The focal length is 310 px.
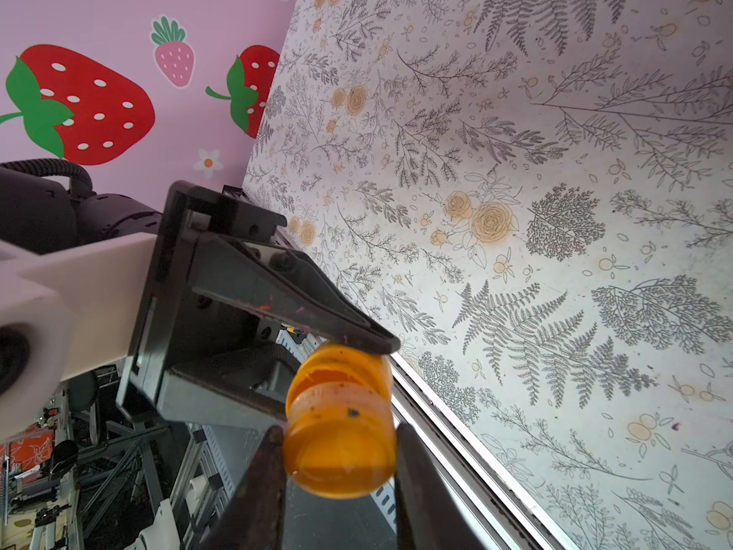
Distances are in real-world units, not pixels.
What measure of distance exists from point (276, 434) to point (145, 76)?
0.655 m

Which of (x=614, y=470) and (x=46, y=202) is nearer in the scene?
(x=46, y=202)

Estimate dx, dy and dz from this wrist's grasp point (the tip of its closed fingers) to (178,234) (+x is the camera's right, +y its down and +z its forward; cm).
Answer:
(-6.7, -6.4, 2.1)

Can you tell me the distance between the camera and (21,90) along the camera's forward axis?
40.7 centimetres

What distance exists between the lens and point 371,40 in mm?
429

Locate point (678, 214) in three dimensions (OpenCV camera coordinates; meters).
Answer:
(0.228, -0.042, 0.248)

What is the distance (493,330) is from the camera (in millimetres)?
327

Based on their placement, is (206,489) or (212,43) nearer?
(212,43)

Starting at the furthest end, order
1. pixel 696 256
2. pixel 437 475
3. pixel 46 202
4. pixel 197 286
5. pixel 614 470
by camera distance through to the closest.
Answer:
pixel 614 470 → pixel 696 256 → pixel 46 202 → pixel 197 286 → pixel 437 475

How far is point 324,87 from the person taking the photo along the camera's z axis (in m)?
0.489

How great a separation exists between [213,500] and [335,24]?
3.051 ft

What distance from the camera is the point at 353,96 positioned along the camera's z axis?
450mm

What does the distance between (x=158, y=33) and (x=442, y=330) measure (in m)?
0.627

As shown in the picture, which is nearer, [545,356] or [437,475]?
[437,475]

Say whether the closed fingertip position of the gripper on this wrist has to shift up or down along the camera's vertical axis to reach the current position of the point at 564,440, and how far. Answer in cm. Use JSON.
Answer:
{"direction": "down", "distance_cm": 8.6}

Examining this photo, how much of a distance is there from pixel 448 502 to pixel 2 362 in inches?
4.17

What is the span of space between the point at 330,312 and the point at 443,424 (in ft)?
1.017

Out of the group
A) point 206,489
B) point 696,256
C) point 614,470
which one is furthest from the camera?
point 206,489

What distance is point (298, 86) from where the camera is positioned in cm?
53.1

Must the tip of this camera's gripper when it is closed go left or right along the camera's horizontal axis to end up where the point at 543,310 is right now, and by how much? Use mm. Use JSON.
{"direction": "right", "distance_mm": 170}

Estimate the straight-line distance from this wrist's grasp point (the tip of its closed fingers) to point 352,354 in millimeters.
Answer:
26

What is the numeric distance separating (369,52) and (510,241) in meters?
0.316

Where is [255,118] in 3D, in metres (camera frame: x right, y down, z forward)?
(-0.250, -0.326, 0.662)

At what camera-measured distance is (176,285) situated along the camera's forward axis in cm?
11.4

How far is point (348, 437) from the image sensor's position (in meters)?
0.078

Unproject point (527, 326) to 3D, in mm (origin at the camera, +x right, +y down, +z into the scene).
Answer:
(151, 45, 309)

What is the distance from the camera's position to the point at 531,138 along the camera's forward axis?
307 millimetres
